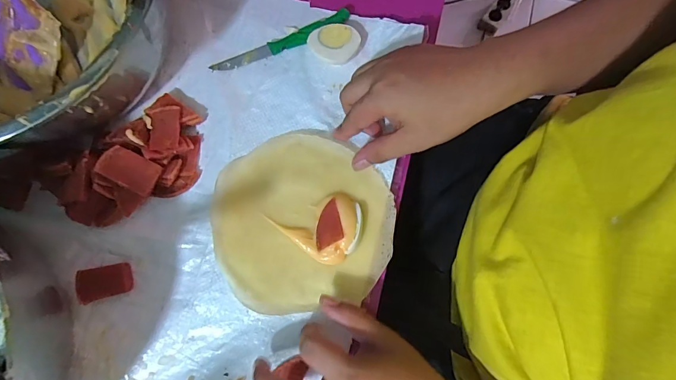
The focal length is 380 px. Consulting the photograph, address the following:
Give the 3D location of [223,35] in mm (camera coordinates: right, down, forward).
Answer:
(-120, -162, 400)

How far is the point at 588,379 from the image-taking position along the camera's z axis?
237 millimetres

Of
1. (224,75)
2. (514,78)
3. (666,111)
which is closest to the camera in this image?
(666,111)

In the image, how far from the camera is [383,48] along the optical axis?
391 millimetres

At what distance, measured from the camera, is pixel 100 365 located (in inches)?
13.65

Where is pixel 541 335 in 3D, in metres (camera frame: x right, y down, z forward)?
(0.146, 0.104, 0.273)

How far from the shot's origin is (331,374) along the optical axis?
0.944 feet

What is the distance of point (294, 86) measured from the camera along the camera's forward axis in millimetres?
392

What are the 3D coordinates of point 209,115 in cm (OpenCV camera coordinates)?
(-12.9, -7.5, 38.6)

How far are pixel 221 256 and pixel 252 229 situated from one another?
3.7 centimetres

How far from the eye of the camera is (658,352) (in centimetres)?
18.7

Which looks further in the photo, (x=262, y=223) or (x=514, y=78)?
(x=262, y=223)

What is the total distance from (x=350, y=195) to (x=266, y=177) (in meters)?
0.083

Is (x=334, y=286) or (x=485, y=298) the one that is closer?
(x=485, y=298)

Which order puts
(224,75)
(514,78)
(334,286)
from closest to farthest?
(514,78)
(334,286)
(224,75)

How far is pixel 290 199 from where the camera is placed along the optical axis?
0.369m

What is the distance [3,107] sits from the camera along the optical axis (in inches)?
15.30

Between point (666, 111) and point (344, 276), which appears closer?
point (666, 111)

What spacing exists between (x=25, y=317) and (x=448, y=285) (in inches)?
15.15

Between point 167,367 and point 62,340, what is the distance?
9.1 centimetres

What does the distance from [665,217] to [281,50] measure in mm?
340

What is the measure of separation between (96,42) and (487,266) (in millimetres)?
442

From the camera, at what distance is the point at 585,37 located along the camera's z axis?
30.3 cm
